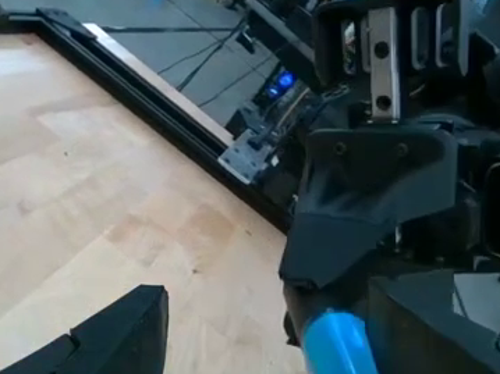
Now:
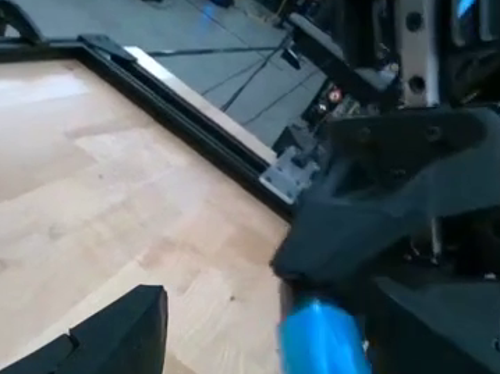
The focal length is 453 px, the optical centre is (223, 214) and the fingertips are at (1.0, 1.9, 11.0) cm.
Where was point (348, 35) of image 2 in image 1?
[320, 53]
